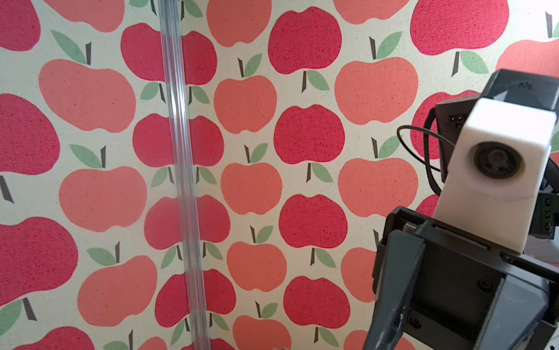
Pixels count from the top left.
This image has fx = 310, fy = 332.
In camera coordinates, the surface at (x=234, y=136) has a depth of 880 millimetres.
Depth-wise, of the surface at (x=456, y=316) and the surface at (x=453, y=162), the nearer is the surface at (x=453, y=162).
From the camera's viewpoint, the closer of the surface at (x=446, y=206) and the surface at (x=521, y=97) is the surface at (x=521, y=97).
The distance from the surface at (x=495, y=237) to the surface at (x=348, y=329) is 695 millimetres.
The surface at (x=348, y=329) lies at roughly 754 millimetres from the camera.
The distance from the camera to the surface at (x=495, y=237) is 152 millimetres.
